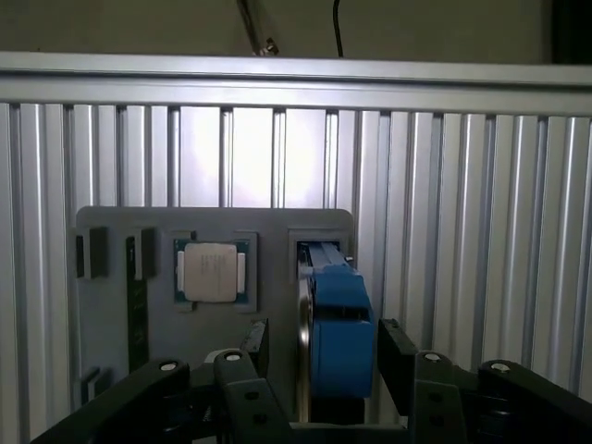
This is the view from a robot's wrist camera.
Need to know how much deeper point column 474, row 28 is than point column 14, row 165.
75.2 centimetres.

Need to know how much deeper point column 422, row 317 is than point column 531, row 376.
18.4 centimetres.

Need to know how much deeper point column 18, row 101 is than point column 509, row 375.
17.1 centimetres.

